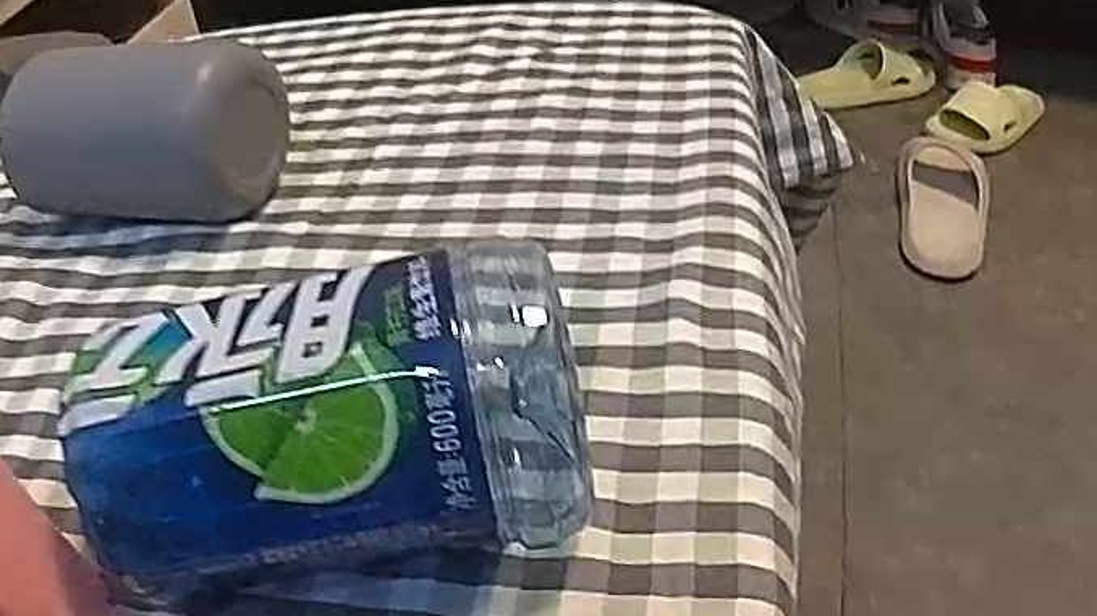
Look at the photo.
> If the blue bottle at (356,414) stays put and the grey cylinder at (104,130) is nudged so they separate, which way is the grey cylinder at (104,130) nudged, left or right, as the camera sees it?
Left.
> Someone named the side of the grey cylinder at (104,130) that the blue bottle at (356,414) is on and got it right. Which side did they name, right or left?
Right.
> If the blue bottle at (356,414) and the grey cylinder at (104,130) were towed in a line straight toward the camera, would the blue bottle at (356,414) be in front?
Yes.
